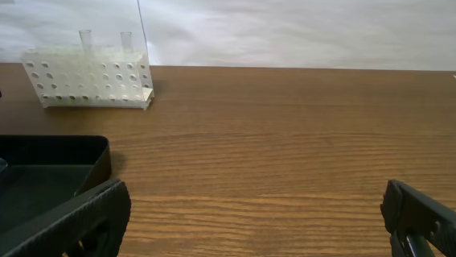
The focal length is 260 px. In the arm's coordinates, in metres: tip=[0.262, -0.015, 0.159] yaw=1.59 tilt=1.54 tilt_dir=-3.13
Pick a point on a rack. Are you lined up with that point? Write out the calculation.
Rack: pixel (88, 80)
Going straight down, the gripper lands: below the image
Gap right in the image: about -0.274 m
Gap up in the image: about 0.320 m
Image right, in the arm's axes = (cos(yaw), sin(yaw)) = (cos(1.59), sin(1.59)) = (-0.019, 1.000)
Image up, in the arm's axes = (-sin(yaw), cos(yaw)) = (-1.000, -0.019)
Move = gap right * image right + gap up * image up = -0.274 * (-0.019, 1.000) + 0.320 * (-1.000, -0.019) = (-0.315, -0.280) m
Goal = tip + move = (0.262, -0.015) + (-0.315, -0.280) = (-0.053, -0.295) m
Distance to move = sqrt((-0.315)^2 + (-0.280)^2) = 0.421 m
Lined up (within 0.02 m)? 0.421 >= 0.02, so no
